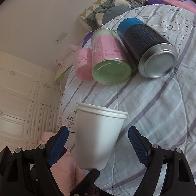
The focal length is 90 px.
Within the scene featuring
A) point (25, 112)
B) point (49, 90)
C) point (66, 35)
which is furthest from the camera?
point (49, 90)

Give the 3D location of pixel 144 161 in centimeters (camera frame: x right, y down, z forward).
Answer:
(4.1, 5.6, 6.1)

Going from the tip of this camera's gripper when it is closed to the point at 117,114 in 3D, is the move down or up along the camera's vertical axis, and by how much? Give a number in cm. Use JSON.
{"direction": "up", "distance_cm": 2.5}

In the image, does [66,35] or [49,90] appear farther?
[49,90]

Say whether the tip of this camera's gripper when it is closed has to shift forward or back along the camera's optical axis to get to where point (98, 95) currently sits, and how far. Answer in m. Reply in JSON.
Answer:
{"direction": "forward", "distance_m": 0.072}

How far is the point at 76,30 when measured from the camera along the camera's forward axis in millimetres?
1013

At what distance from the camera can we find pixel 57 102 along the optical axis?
1860mm

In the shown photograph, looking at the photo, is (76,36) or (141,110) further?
(76,36)

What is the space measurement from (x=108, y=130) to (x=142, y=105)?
2.52 inches

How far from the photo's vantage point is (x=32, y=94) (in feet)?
4.904

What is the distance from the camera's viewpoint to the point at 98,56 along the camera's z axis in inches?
5.33

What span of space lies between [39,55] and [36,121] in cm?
126.7

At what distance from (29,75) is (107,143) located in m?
2.046

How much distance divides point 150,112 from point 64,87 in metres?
1.281

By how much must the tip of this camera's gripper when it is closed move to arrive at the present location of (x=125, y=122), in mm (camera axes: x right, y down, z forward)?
(41, -6, 10)

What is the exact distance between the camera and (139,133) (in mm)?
91

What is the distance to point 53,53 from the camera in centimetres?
141.3

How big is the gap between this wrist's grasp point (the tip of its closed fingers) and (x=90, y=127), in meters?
0.029

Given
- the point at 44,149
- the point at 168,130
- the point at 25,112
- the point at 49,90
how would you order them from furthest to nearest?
the point at 49,90 > the point at 25,112 > the point at 168,130 > the point at 44,149

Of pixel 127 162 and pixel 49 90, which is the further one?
pixel 49 90

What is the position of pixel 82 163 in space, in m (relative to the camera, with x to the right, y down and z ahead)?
(-0.021, 0.090, 0.105)

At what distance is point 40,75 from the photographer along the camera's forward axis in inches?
66.05

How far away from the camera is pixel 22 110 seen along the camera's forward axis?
50.49 inches

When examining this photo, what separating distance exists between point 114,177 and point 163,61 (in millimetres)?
183

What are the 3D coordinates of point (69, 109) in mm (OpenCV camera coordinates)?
(-84, 33, 269)

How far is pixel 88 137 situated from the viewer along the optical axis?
10.3cm

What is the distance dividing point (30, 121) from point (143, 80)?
1853mm
